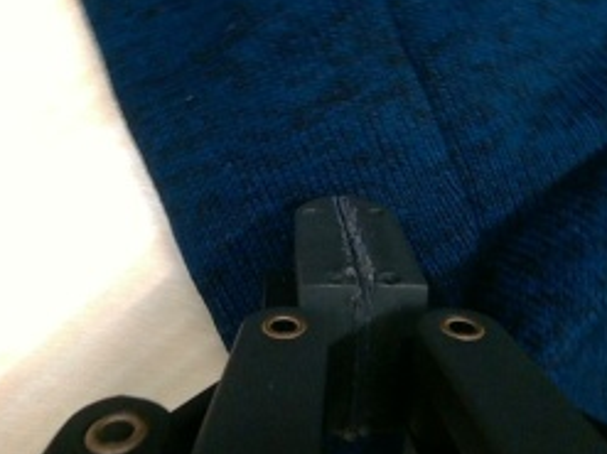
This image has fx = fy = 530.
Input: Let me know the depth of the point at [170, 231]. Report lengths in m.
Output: 0.105 metres
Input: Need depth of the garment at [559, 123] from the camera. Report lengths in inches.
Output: 4.3 inches
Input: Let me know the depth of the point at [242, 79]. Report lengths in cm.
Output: 10.5 centimetres
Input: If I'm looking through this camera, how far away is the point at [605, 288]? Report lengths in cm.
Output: 9.7 centimetres
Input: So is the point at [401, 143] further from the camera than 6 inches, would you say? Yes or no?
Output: no
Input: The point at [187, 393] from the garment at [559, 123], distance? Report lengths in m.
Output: 0.095 metres
